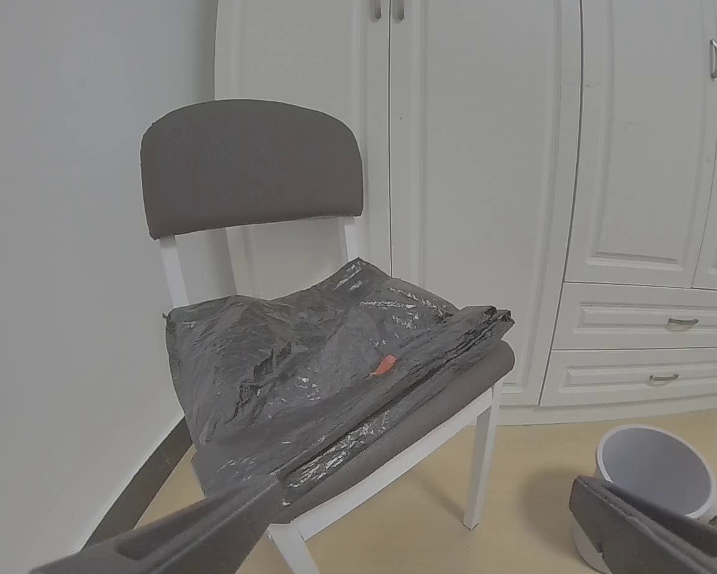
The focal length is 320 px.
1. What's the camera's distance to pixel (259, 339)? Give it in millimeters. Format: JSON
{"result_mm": 382}
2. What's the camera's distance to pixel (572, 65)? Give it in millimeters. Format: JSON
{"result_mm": 500}
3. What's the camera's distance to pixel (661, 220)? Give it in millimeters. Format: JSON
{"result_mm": 539}
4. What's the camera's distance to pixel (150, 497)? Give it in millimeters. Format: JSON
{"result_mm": 666}
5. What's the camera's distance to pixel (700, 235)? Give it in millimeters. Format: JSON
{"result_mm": 515}
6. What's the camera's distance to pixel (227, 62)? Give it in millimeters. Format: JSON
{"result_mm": 648}
